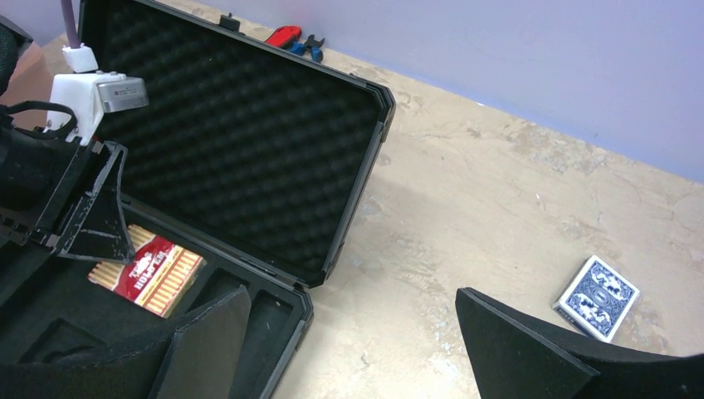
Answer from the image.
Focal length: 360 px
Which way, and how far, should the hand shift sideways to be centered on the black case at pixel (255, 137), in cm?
left by 10 centimeters
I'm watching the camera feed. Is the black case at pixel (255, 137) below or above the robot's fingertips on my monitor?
above
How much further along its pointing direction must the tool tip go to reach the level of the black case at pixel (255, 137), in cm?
approximately 24 centimeters
